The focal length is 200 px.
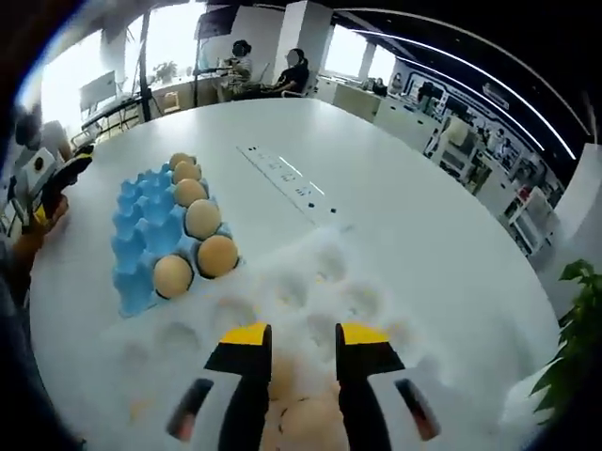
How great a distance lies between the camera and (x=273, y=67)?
299.1 cm

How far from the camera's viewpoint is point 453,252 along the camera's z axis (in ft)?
0.944

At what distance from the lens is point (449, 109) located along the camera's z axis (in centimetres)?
324.3

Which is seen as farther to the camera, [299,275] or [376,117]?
[376,117]

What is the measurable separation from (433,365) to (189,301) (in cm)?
23.7

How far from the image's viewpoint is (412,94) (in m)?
3.803

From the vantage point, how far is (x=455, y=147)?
131.2 centimetres

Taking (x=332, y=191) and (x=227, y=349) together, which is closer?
(x=227, y=349)

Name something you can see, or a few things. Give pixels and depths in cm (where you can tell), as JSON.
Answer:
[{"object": "clear tray", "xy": [320, 282]}, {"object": "egg", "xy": [310, 421]}, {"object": "flat white power strip", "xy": [282, 174], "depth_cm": 33.3}, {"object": "blue tray", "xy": [141, 235], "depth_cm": 16.5}, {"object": "green plant", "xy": [576, 310]}]

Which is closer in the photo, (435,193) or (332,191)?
(332,191)

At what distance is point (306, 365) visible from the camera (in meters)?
0.126

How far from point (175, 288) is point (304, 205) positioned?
0.206 meters

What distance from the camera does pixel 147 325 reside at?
0.378 feet

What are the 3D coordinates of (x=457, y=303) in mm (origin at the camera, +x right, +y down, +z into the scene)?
(230, 106, 216)

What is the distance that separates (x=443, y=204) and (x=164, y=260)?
1.769 feet

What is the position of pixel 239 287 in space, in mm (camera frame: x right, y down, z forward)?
(-55, 47, 158)

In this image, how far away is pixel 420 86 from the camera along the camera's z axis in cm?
342.3

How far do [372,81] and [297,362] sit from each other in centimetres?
330.0
